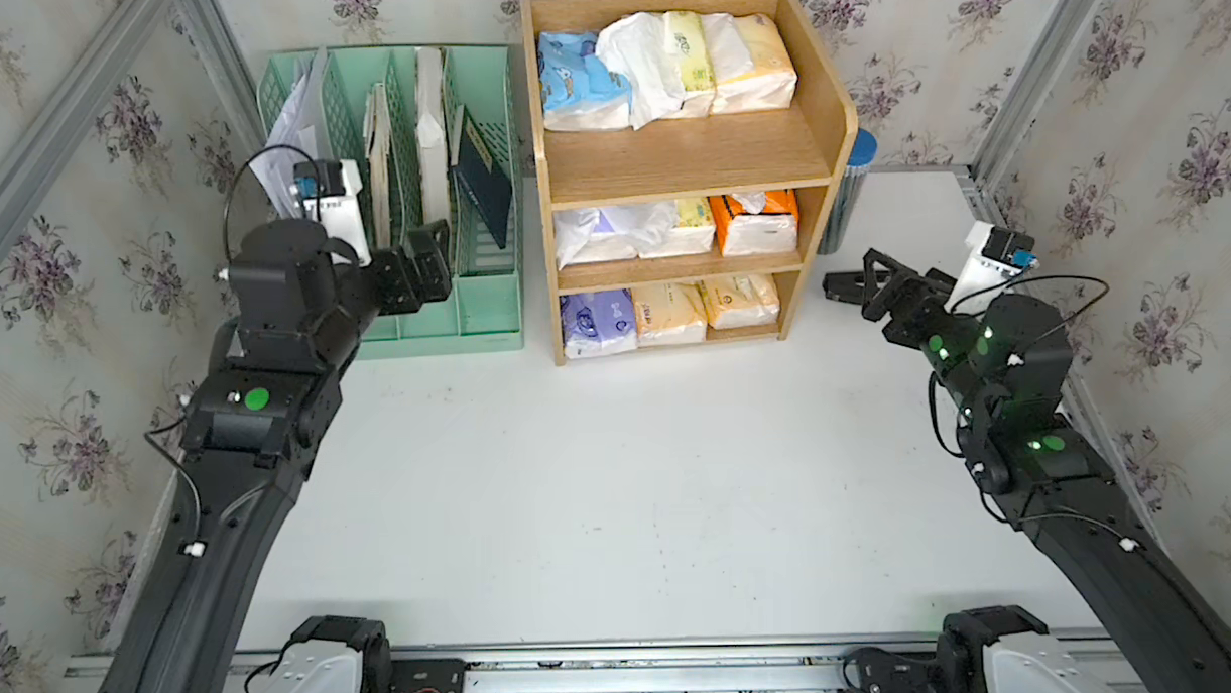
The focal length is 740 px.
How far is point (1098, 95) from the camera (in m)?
1.01
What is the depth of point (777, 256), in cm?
89.9
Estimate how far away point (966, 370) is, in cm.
64.9
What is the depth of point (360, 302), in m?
0.60
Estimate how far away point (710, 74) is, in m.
0.81
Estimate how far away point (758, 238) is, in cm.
87.5
